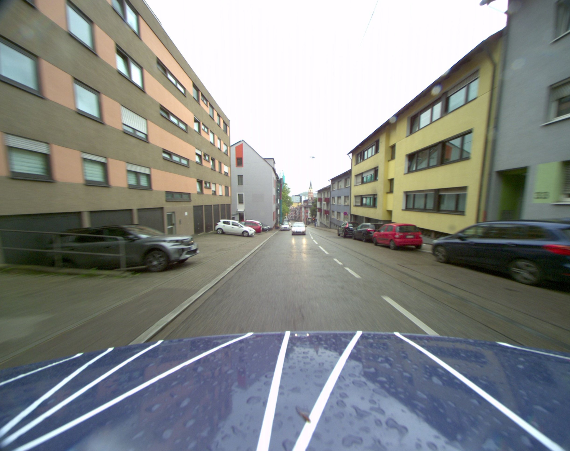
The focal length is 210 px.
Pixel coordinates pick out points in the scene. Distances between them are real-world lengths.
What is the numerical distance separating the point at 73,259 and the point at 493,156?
52.1ft

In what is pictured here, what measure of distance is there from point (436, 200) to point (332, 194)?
31882 millimetres

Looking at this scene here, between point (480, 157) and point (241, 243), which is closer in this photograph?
point (480, 157)

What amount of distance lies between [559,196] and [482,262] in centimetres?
383

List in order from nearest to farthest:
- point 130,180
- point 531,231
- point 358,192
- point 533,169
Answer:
point 531,231 → point 533,169 → point 130,180 → point 358,192

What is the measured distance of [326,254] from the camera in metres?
9.88

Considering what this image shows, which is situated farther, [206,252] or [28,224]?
[206,252]

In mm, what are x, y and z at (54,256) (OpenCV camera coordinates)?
(-6141, 824, 5741)

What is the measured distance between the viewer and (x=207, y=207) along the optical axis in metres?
21.3

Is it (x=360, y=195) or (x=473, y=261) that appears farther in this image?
(x=360, y=195)

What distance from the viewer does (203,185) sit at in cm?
2016

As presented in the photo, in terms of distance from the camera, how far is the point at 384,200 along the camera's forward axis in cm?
1988

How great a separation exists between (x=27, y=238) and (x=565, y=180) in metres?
16.1

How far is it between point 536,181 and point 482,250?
13.6ft

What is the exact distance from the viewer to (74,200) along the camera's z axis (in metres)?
8.08

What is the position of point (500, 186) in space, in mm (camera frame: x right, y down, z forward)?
(9281, -1666, 8963)

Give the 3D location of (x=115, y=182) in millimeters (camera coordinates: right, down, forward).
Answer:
(-7862, -1986, 9986)

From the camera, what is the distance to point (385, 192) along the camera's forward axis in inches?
779

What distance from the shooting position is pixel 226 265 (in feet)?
26.7

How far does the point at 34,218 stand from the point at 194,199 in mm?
11403

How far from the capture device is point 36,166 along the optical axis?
23.2 feet

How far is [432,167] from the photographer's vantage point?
1295 cm

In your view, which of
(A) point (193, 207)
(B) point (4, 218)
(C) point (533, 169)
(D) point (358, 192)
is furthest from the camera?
(D) point (358, 192)
